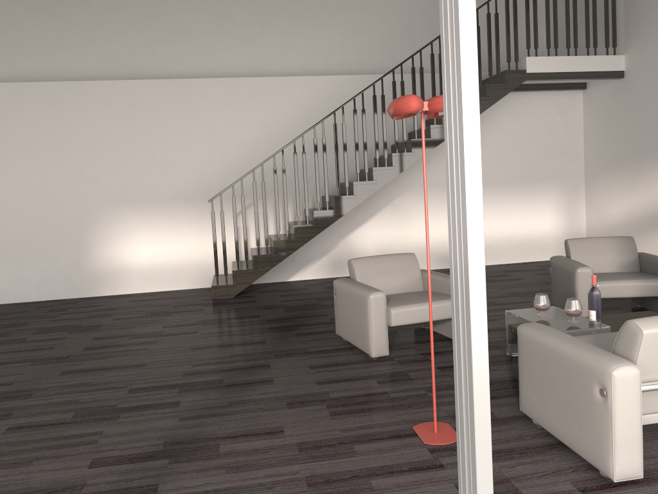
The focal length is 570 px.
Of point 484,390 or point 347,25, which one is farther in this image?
point 347,25

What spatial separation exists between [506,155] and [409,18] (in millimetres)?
2860

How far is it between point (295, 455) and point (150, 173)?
19.6ft

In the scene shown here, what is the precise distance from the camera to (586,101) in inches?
354

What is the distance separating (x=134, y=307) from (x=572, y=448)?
18.6 ft

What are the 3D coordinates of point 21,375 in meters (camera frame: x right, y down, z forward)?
(-2.44, 1.19, 4.53)

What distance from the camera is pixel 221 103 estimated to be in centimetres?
817

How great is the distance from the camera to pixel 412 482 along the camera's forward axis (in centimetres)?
259

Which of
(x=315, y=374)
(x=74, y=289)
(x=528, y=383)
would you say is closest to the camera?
(x=528, y=383)

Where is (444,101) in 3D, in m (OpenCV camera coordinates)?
(0.38, -0.40, 1.86)

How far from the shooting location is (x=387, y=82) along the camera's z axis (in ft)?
28.1

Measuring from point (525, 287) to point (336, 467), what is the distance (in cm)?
491

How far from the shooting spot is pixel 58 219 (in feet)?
25.9

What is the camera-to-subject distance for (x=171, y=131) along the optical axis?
8.08m

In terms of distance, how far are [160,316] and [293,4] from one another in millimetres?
5557

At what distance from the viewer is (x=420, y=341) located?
4.89 meters

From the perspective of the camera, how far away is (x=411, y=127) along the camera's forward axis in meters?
8.65

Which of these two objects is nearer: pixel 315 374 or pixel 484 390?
pixel 484 390

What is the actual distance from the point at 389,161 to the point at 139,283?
3940mm

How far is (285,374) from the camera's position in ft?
13.8

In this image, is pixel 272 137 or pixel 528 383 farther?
pixel 272 137

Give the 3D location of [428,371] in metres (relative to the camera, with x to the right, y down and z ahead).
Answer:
(0.72, 1.05, 4.10)

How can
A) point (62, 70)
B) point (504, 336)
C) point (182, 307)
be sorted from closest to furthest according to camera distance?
point (504, 336) → point (182, 307) → point (62, 70)
